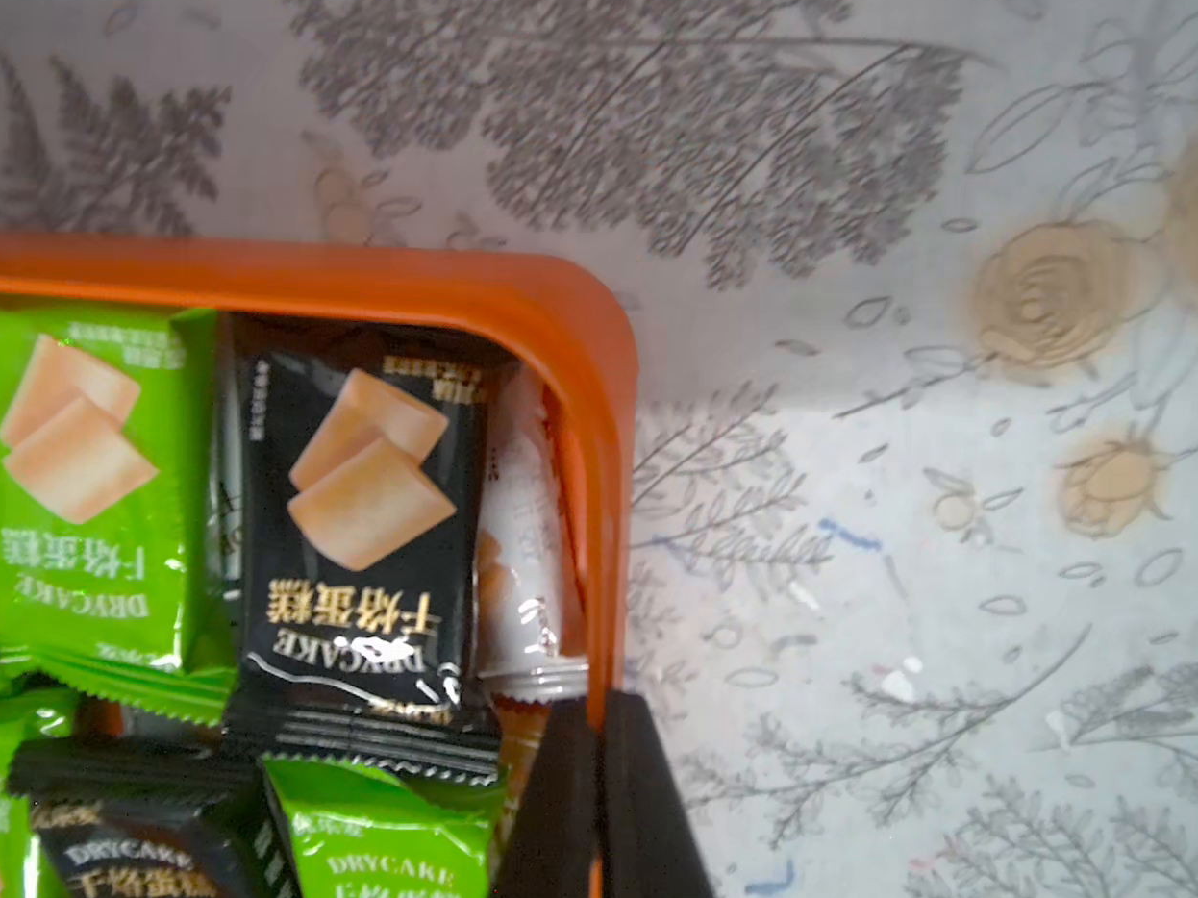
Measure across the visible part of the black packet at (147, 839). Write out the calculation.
Actual size ≈ 4.9 cm
Edges: (39, 839), (288, 839)
Apparent size = 288 − 39 = 249 px
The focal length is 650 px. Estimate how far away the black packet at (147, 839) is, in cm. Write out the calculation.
Depth = focal length × actual size ÷ apparent size = 650 × 4.9 ÷ 249 = 12.8 cm
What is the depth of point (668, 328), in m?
0.13
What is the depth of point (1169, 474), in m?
0.13
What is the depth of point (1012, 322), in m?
0.13
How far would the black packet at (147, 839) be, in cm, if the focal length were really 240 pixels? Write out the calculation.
Depth = focal length × actual size ÷ apparent size = 240 × 4.9 ÷ 249 = 4.7 cm
